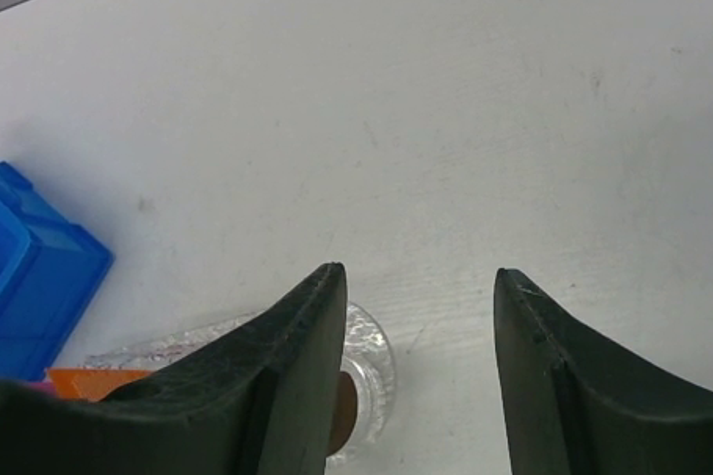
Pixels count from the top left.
What is the remaining forward travel for the fingers to reach the blue bin located at (16, 273)?
Answer:
16.8 centimetres
Figure out whether the blue bin located at (16, 273) lies left or right of the hand.
Answer:
Left
